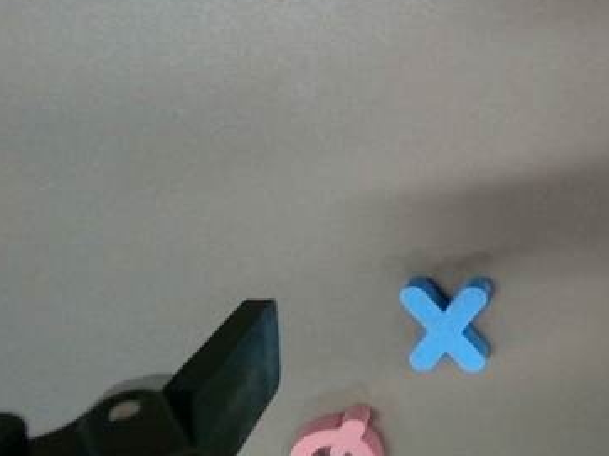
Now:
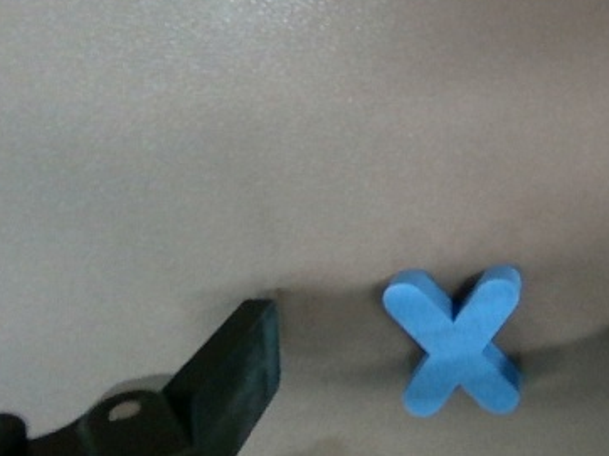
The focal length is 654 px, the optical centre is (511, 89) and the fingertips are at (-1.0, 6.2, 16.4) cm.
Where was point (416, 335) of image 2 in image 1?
[419, 318]
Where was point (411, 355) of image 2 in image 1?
[414, 329]
